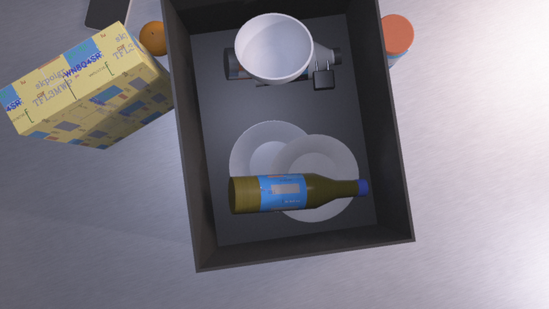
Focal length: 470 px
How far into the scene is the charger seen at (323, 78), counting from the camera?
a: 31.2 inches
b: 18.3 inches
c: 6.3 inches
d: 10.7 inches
a
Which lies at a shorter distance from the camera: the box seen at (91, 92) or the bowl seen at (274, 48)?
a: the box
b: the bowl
a
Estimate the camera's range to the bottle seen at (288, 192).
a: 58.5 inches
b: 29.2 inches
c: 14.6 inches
b
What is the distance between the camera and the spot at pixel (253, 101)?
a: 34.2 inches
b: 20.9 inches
a
